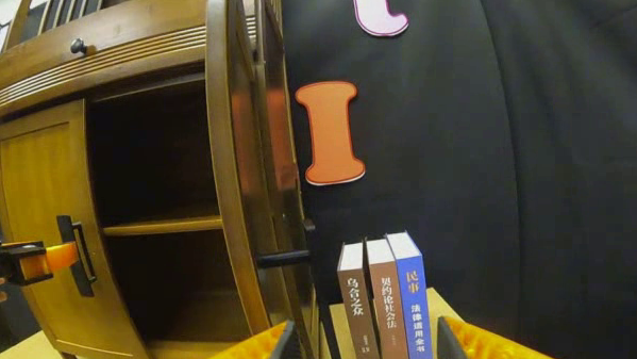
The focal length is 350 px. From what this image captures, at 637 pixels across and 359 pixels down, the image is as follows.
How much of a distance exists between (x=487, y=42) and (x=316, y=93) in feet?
1.864

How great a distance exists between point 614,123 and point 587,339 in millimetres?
657

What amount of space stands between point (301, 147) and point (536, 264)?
809 millimetres

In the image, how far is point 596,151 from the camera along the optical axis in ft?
2.016

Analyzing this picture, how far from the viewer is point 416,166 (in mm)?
913

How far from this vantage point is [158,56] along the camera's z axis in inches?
14.45

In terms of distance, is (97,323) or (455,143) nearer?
(97,323)

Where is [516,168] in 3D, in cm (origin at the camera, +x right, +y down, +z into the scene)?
(60.5, -3.2, 92.7)

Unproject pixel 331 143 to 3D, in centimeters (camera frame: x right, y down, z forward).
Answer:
(3.3, -10.9, 90.6)

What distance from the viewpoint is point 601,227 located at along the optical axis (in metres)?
0.612

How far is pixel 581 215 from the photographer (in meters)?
0.681

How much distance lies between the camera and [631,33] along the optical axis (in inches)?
16.77

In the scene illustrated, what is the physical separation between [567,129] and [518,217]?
35.0 centimetres

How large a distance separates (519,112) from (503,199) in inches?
11.98

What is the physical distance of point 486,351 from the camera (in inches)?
3.88

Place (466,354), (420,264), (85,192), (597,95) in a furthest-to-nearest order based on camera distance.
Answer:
(597,95), (85,192), (420,264), (466,354)

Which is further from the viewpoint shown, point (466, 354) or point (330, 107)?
point (330, 107)

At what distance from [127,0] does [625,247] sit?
1.512 meters

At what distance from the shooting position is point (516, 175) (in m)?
0.928

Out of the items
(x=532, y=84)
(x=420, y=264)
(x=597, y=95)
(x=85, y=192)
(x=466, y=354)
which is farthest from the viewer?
(x=532, y=84)

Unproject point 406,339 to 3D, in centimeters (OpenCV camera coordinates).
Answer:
(5.6, 12.3, 20.3)

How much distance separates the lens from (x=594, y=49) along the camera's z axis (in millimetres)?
547

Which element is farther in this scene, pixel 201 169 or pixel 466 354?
pixel 201 169
